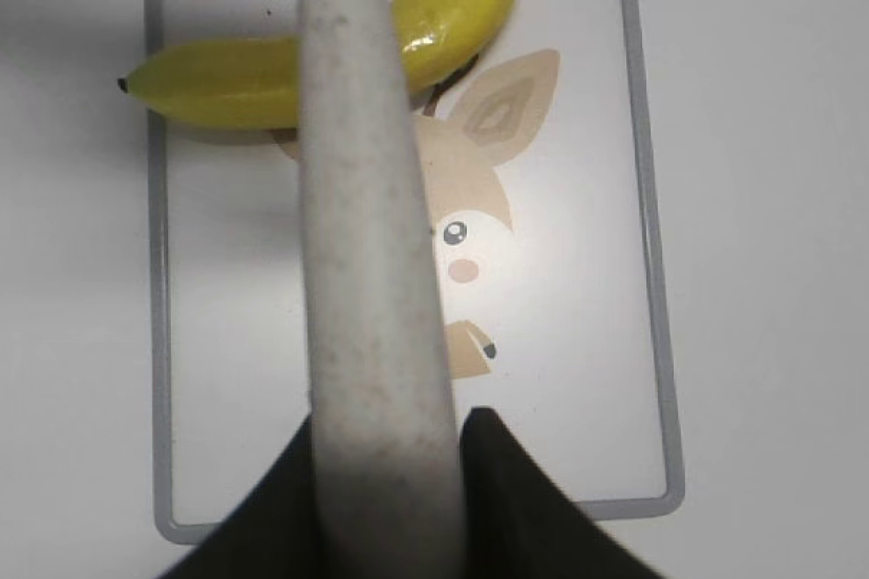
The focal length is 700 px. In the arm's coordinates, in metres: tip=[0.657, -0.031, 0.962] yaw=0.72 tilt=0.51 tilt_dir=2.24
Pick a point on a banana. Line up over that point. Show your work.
Banana: at (216, 82)
Spot straight below the gripper: (405, 466)
Offset right in the image ~ -0.068 m
Offset up in the image ~ 0.135 m
Image right, in the arm's axes = (cos(yaw), sin(yaw)) = (cos(0.72), sin(0.72)) = (0.752, 0.659)
Image up, in the arm's axes = (-sin(yaw), cos(yaw)) = (-0.659, 0.752)
Move = offset right * image right + offset up * image up = -0.068 * (0.752, 0.659) + 0.135 * (-0.659, 0.752) = (-0.140, 0.057) m
New position = tip + move = (0.657, -0.031) + (-0.140, 0.057) = (0.517, 0.026) m
Length of the move = sqrt((-0.140)**2 + 0.057**2) = 0.151 m
Already lined up (within 0.02 m)? 0.151 >= 0.02, so no
